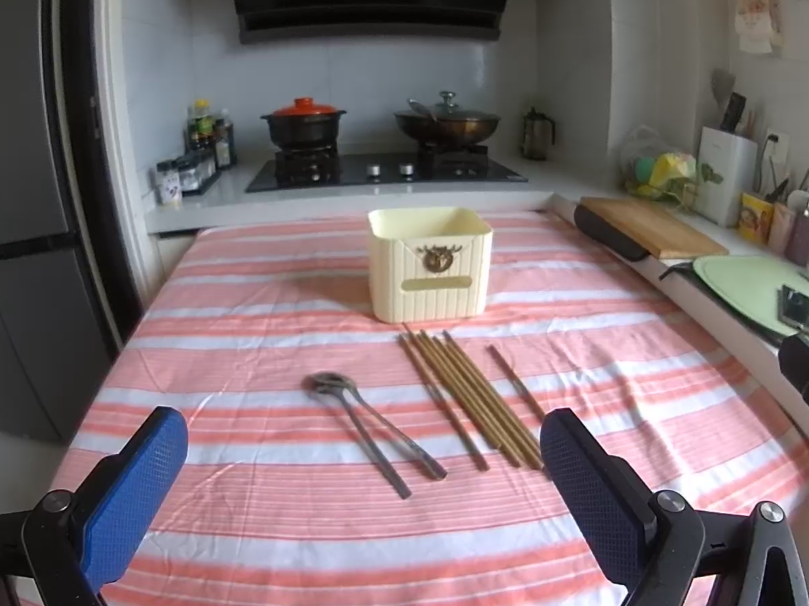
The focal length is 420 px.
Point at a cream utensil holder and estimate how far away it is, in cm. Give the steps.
Location: (428, 257)
Opposite edges: (370, 266), (489, 263)
Span in the image = sqrt((489 - 370)^2 + (266 - 263)^2) = 119 px
Physical span ≈ 16.0 cm
Distance from the camera = focal length * physical span / span in the image = 420 * 16.0 / 119 = 56.5 cm
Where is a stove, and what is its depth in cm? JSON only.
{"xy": [315, 168], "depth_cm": 114.0}
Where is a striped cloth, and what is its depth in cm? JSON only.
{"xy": [466, 594], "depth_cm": 24.0}
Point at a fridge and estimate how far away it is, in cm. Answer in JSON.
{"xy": [47, 355], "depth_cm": 100.5}
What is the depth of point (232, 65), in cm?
126.0
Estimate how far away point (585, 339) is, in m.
0.515
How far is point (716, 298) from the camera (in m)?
0.466
